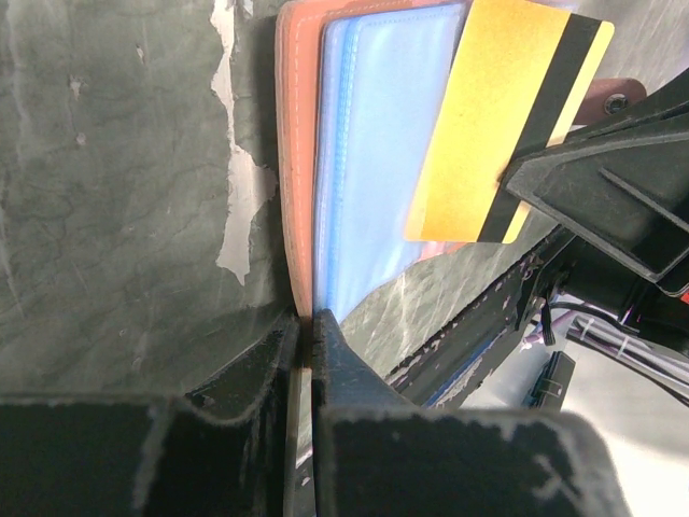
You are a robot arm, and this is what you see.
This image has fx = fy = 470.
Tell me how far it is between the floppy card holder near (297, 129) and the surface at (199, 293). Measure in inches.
1.9
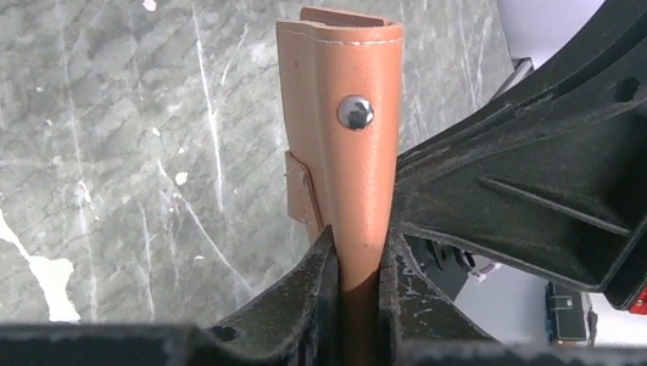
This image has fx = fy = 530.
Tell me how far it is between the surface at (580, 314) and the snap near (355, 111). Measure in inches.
29.6
